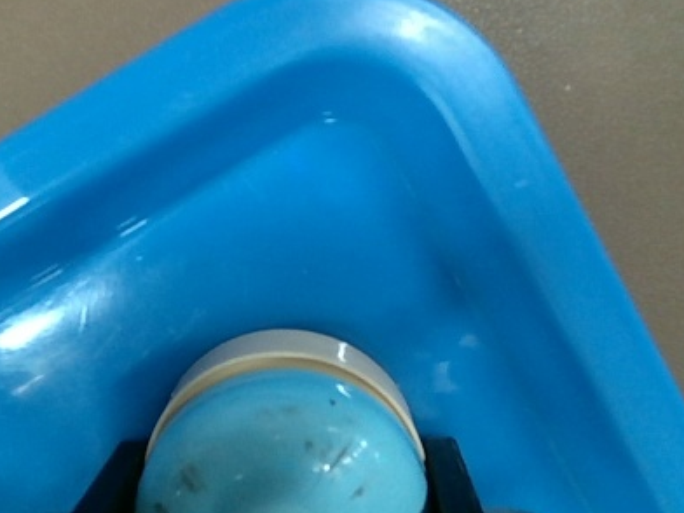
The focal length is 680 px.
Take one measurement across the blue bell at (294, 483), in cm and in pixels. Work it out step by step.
Physical span ≈ 5.3 cm
Edge pixels: (140, 483), (426, 483)
Apparent span = 426 − 140 = 286 px
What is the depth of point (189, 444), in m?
0.12
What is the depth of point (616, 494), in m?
0.14
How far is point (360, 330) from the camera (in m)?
0.15
